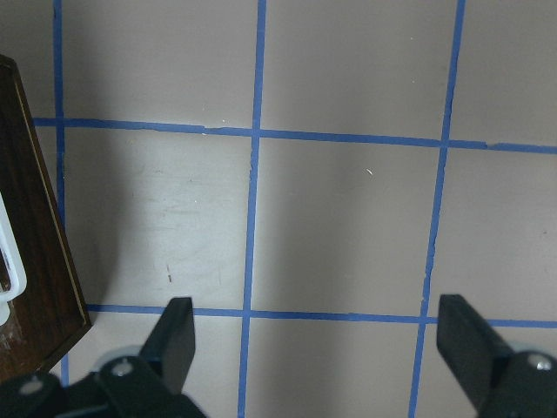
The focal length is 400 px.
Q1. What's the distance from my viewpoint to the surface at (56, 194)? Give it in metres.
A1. roughly 0.502 m

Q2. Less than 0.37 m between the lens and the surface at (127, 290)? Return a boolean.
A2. false

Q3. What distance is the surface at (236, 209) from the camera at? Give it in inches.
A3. roughly 20.3 in

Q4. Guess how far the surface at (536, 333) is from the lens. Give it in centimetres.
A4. roughly 54.2 cm

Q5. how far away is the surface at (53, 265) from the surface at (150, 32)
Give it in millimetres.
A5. roughly 300 mm

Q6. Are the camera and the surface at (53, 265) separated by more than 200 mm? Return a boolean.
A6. true

